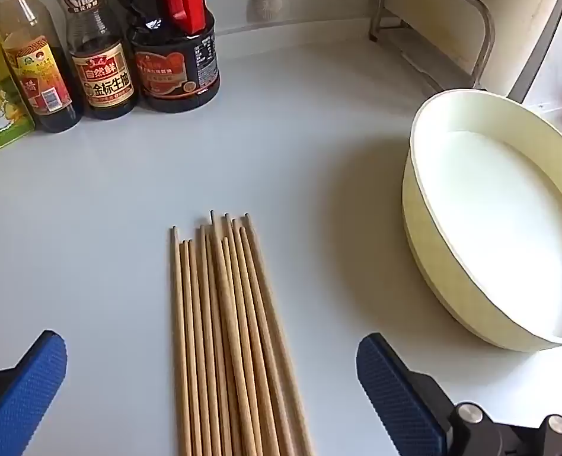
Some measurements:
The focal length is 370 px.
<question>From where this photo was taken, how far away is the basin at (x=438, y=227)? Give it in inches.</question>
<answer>9.9 inches.</answer>
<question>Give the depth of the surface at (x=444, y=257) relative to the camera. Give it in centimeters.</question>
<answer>25.7 centimeters.</answer>
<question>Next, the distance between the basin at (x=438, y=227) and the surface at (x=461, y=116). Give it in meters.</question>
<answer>0.207 meters.</answer>
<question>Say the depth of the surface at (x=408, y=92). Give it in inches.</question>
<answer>18.5 inches.</answer>
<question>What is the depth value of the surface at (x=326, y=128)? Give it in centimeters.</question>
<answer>41.4 centimeters.</answer>
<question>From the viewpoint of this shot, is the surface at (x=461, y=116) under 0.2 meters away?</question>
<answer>No.</answer>
